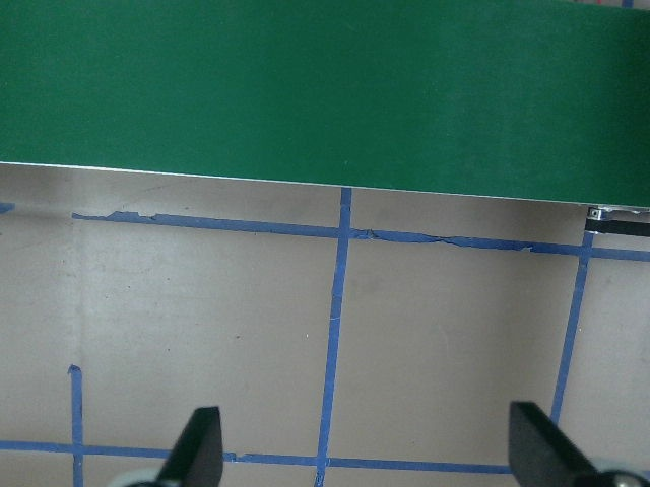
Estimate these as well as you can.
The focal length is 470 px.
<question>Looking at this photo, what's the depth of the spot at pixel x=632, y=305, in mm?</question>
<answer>about 467 mm</answer>
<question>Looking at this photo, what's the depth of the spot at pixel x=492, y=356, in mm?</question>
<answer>about 469 mm</answer>
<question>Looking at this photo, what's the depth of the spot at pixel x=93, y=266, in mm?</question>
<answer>about 435 mm</answer>
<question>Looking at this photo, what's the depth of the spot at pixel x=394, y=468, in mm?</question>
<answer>about 486 mm</answer>
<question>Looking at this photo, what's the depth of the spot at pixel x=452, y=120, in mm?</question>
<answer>about 358 mm</answer>
